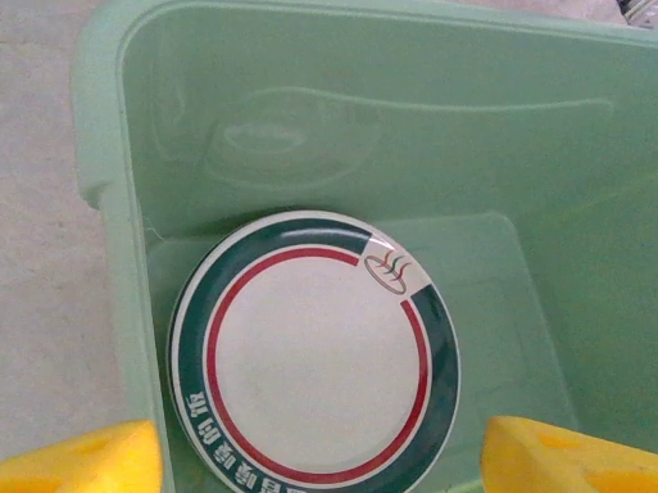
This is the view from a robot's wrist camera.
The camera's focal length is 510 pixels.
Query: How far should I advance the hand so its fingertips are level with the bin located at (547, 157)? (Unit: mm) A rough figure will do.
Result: about 269mm
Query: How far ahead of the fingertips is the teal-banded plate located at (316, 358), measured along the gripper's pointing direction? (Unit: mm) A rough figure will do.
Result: about 174mm
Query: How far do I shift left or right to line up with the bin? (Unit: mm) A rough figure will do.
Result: 158mm right
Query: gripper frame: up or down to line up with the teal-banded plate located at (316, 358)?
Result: down
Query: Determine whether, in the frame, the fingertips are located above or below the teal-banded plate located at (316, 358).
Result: below
